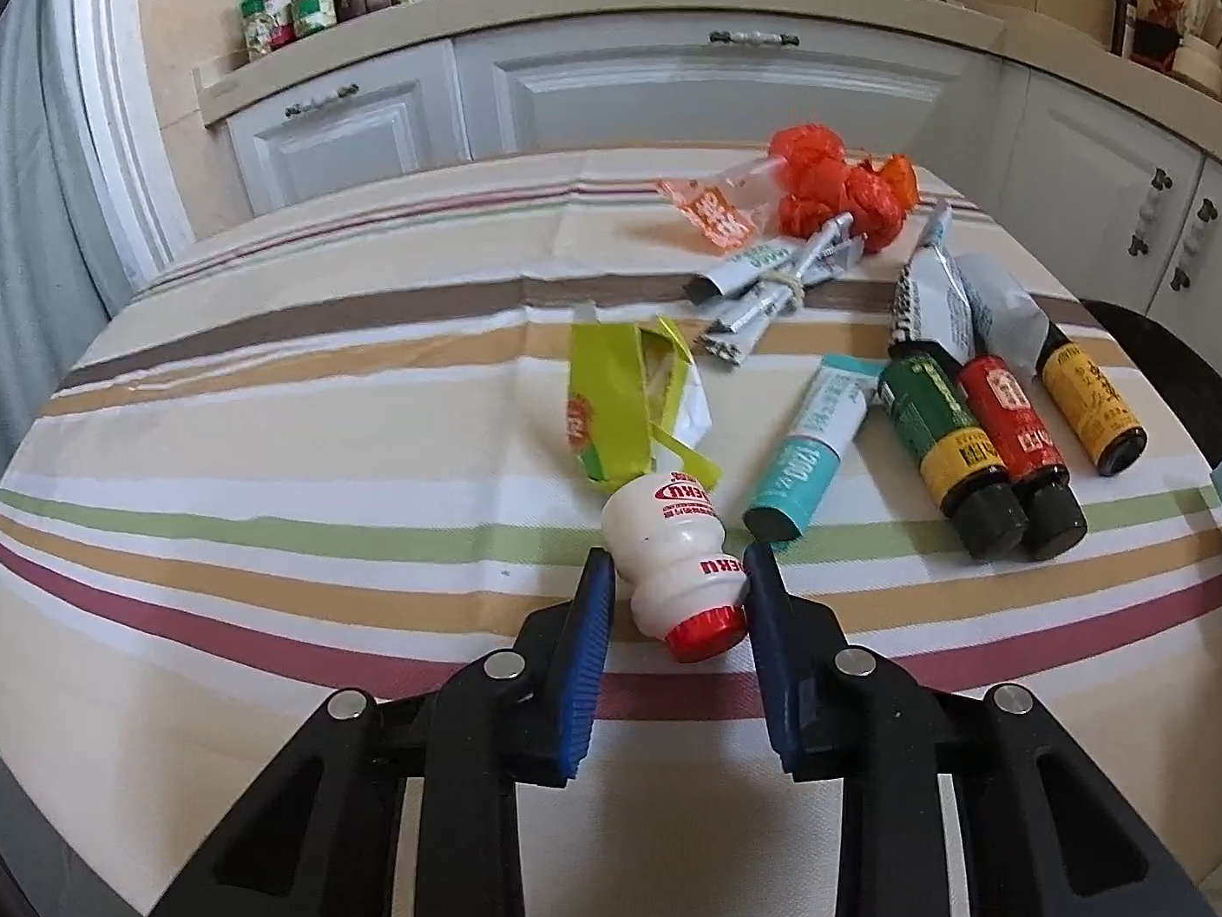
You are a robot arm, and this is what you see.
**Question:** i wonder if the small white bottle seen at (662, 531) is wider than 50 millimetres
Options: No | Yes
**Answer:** No

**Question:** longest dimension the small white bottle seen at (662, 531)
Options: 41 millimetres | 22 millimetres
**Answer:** 41 millimetres

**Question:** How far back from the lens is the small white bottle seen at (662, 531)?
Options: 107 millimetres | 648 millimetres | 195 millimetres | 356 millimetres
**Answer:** 107 millimetres

